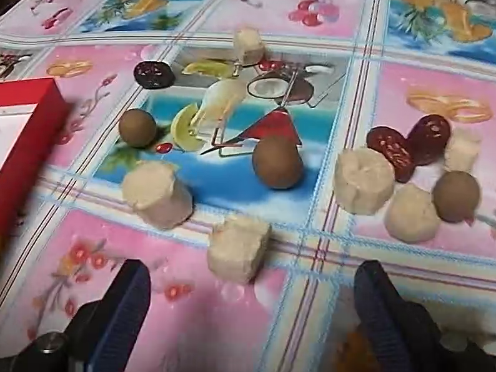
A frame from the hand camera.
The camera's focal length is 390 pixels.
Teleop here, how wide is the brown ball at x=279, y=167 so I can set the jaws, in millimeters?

Probably around 22 mm.

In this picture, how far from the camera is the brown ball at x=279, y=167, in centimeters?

Looks like 17.2 cm.

